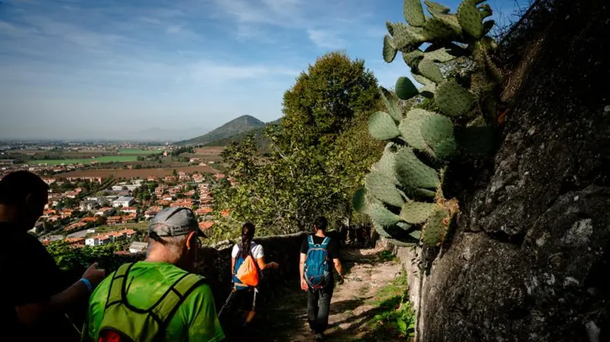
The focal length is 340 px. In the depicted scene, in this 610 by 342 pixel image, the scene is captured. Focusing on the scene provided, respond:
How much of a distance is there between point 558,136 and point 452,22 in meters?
1.59

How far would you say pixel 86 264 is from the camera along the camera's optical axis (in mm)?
3256

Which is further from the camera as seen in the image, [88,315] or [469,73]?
[469,73]

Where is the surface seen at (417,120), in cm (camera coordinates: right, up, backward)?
(120, 54, -364)

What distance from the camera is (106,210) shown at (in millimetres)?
32594

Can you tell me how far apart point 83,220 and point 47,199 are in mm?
30967

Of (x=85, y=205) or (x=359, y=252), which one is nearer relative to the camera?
(x=359, y=252)

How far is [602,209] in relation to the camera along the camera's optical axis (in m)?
1.75

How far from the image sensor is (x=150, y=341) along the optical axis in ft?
5.03

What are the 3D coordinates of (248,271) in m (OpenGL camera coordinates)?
(-0.70, -1.24, -4.23)

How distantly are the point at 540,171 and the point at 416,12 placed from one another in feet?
6.67

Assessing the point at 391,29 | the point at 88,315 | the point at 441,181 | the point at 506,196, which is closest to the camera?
the point at 88,315

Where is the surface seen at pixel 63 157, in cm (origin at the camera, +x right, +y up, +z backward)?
(-4419, 244, -6275)

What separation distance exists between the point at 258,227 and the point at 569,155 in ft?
28.8

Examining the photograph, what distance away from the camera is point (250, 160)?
10.6 meters

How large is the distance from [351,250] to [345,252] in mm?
1512

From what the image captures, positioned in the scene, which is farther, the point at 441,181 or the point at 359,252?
the point at 359,252

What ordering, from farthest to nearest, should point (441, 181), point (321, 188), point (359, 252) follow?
point (359, 252) → point (321, 188) → point (441, 181)

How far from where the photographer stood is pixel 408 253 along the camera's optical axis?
24.3ft

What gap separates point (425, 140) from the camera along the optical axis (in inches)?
129

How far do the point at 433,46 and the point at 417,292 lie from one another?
328 cm

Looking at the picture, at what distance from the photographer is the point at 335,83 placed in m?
21.6

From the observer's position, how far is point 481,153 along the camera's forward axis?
2896mm
